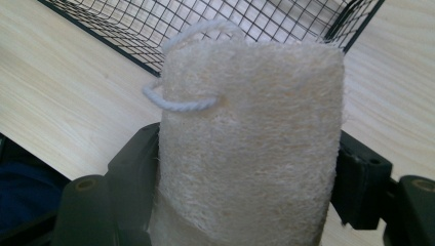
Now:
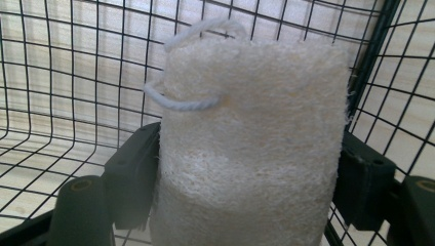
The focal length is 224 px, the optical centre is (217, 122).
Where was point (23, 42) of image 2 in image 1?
out of view
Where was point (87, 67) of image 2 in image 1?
[183, 13]
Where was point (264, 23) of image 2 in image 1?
[272, 24]
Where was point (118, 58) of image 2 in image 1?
[200, 15]
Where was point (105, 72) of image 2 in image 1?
[190, 18]
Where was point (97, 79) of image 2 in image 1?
[185, 20]
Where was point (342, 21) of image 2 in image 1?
[306, 36]
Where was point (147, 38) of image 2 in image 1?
[217, 11]
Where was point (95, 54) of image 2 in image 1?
[190, 9]
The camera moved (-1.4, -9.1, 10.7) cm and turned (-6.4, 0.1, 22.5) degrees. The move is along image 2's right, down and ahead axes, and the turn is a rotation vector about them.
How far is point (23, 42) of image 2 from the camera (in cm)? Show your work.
In image 1: out of view, so can't triangulate
Depth ≈ 11.8 cm
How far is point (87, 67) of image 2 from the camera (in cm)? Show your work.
In image 1: (183, 13)
Lens distortion: small
With the camera's turn undone = (183, 13) rotated by (6.4, -0.1, -22.5) degrees = (134, 4)
Shift in y = 4 - 67 = -63 px
Pixels from centre = 4 - 122 = -118 px
Depth = (focal length * move down - pixels from centre * move ahead) / shift = (224 * (-9.1) - (-118) * 10.7) / (-63) = (-2038.4 - (-1262.6)) / (-63) = -775.8 / (-63) = 12.3 cm
